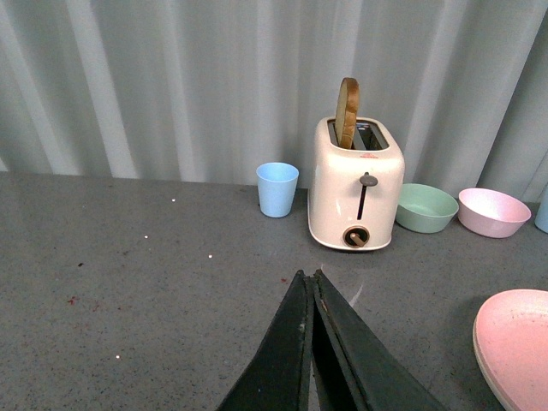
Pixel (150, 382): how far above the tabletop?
Pixel (150, 382) is 0.000 meters above the tabletop.
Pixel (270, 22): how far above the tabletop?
Pixel (270, 22) is 0.318 meters above the tabletop.
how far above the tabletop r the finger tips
The fingertips are 0.275 meters off the tabletop.
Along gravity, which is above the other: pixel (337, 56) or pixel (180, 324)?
The one that's higher is pixel (337, 56).
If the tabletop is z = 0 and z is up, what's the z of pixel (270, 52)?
Relative to the tabletop, the height of pixel (270, 52) is 0.271 meters.
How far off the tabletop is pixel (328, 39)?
Pixel (328, 39) is 0.294 meters above the tabletop.
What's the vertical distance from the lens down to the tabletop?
The lens's height over the tabletop is 0.345 meters.
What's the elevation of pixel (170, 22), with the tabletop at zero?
Pixel (170, 22) is 0.314 meters above the tabletop.
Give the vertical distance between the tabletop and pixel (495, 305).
Pixel (495, 305) is 0.032 meters above the tabletop.
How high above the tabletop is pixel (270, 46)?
Relative to the tabletop, the height of pixel (270, 46) is 0.282 meters.
